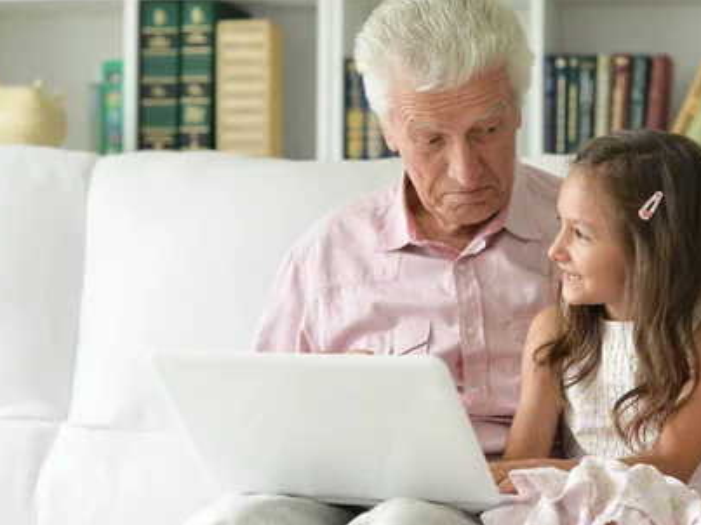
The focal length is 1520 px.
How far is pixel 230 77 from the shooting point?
3136 mm

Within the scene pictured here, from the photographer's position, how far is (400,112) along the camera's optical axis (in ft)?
6.57

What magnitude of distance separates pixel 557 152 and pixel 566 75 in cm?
16

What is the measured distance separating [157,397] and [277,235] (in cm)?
29

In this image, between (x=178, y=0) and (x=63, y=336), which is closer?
(x=63, y=336)

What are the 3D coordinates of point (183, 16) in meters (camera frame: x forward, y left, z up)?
(3.16, 0.35, 0.51)

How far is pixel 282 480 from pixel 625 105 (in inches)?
62.4

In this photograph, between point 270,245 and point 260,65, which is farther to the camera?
point 260,65

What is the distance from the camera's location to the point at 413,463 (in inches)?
62.0

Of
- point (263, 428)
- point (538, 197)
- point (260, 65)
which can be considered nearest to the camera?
point (263, 428)

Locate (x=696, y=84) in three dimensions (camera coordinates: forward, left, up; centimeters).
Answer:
(299, -69, 35)

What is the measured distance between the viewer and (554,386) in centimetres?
183

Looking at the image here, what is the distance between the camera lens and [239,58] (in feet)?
10.3

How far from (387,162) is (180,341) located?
418mm

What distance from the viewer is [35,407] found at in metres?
2.30

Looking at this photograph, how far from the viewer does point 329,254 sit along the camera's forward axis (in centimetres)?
206

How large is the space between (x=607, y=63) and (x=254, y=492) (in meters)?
1.60

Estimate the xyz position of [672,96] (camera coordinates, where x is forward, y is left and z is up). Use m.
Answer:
(3.16, -0.67, 0.35)

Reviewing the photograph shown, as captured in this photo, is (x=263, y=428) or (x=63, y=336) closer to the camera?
(x=263, y=428)

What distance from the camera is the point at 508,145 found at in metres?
1.99

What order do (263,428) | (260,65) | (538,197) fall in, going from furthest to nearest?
(260,65)
(538,197)
(263,428)

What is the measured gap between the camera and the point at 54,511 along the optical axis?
7.27ft

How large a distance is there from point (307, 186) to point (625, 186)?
623mm
